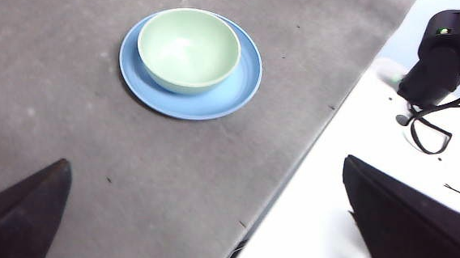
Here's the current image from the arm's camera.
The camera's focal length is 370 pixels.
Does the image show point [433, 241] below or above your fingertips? below
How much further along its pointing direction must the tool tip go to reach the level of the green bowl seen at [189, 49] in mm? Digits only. 426
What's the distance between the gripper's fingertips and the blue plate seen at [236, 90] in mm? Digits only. 392
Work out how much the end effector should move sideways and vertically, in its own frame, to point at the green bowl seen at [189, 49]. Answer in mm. left 30, down 80
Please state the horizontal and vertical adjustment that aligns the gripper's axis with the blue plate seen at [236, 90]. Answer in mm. right 37, down 125
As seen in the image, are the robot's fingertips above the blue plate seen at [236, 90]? no
